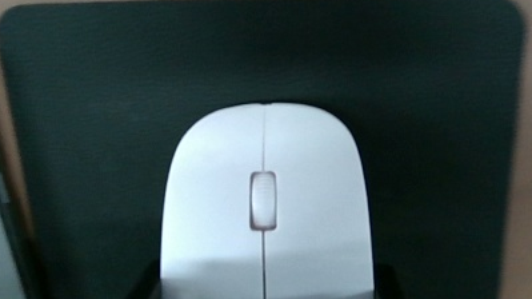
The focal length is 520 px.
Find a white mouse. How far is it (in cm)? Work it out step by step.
Position in the image: (267, 252)
Endpoints: (160, 257), (371, 254)
Size in the image = √((371 - 160)² + (257 - 254)²) = 211 px
Physical size ≈ 5.6 cm
Distance from the camera = focal length × physical size / size in the image = 520 × 5.6 / 211 = 13.8 cm
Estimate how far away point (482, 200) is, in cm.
16.9
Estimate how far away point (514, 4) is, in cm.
15.1
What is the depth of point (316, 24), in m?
0.154
